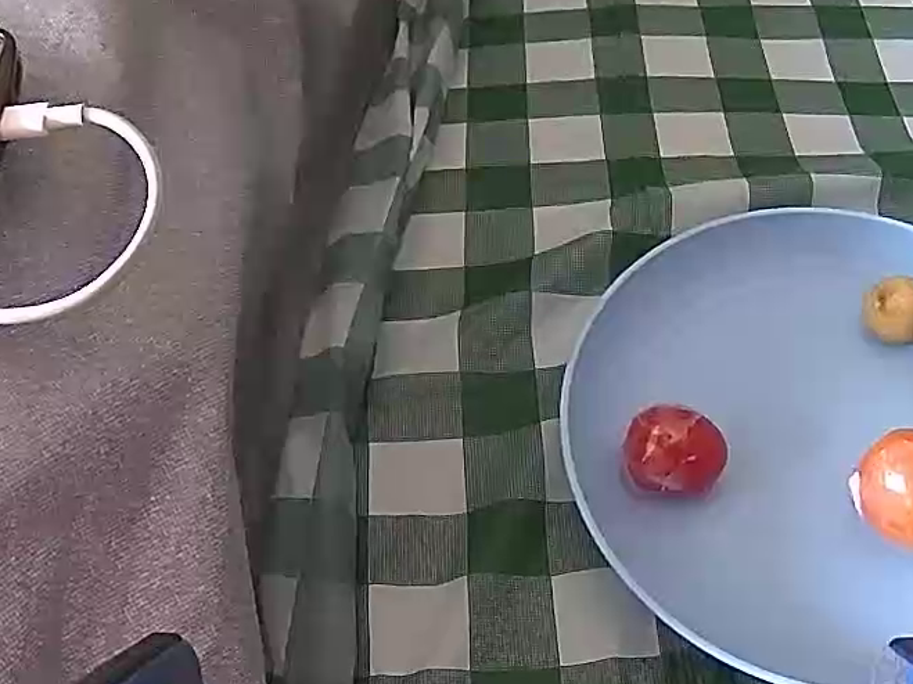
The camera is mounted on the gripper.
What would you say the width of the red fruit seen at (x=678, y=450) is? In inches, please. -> I'd put it at 1.3 inches.
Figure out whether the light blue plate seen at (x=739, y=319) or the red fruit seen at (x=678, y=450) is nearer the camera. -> The red fruit sits closer.
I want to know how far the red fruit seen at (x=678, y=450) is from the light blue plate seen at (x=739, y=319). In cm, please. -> 7.7 centimeters
